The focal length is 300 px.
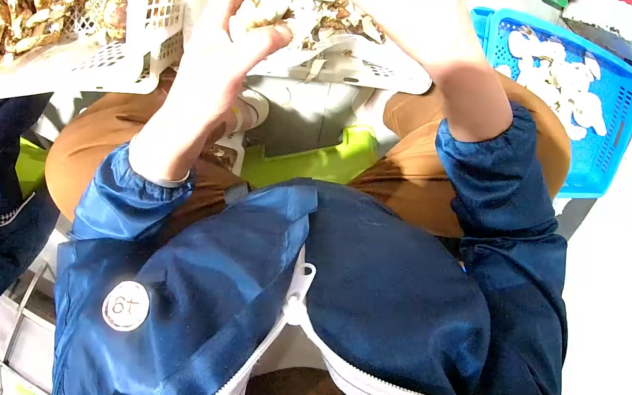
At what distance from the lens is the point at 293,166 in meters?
0.725

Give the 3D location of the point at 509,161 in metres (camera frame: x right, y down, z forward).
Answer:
(0.153, -0.030, 0.195)

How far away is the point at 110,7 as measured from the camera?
0.681ft

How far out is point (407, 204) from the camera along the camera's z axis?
1.218 feet

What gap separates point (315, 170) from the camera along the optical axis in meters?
0.688

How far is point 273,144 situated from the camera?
0.795 meters

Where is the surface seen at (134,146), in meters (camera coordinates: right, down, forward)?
(-0.161, -0.047, 0.222)

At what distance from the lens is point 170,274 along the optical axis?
150mm

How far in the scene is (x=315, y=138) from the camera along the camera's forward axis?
0.798m

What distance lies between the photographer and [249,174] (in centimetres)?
75.2

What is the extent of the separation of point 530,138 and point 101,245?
40.1 cm

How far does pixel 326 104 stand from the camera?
2.429ft

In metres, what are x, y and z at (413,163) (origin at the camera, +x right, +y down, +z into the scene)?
(0.131, -0.047, 0.378)
